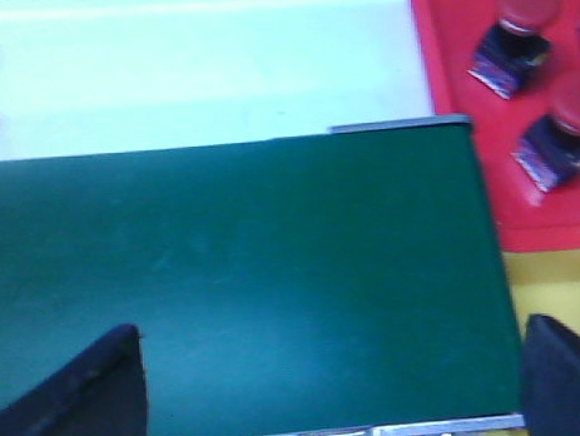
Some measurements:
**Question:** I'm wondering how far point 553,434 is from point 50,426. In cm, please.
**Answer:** ~7.6 cm

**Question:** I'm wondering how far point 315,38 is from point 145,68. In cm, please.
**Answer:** ~12.1 cm

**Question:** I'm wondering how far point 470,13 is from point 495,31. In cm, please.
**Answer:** ~7.0 cm

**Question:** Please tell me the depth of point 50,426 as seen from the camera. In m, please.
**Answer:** ~0.082 m

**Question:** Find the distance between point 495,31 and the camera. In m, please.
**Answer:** ~0.376 m

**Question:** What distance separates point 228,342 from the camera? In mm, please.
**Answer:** ~293 mm

